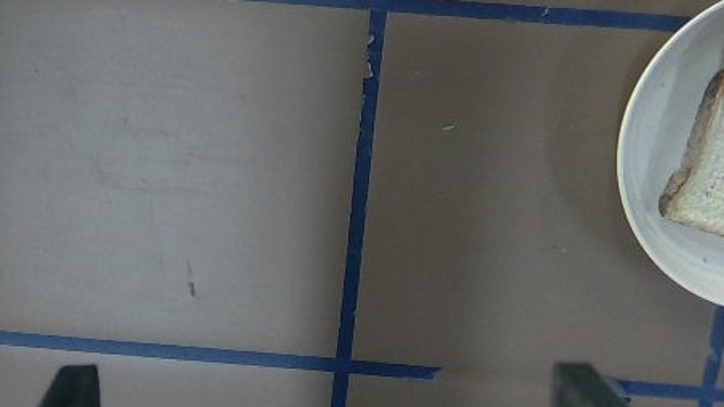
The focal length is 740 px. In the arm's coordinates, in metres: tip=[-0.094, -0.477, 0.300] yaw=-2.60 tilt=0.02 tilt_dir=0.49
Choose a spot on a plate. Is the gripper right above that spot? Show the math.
Plate: pixel (657, 165)
Going straight down, the gripper lands at: (294, 154)
Error right in the picture ≈ 0.221 m
Error up in the picture ≈ -0.011 m
Picture right, in the arm's axes = (cos(yaw), sin(yaw)) = (cos(-2.60), sin(-2.60)) = (-0.857, -0.516)
Picture up, in the arm's axes = (-sin(yaw), cos(yaw)) = (0.516, -0.857)
Move = error right * picture right + error up * picture up = 0.221 * (-0.857, -0.516) + (-0.011) * (0.516, -0.857) = (-0.195, -0.105) m
Goal = tip + move = (-0.094, -0.477) + (-0.195, -0.105) = (-0.289, -0.582) m
Distance to move = sqrt((-0.195)^2 + (-0.105)^2) = 0.221 m
Lined up (within 0.02 m)? 0.221 >= 0.02, so no
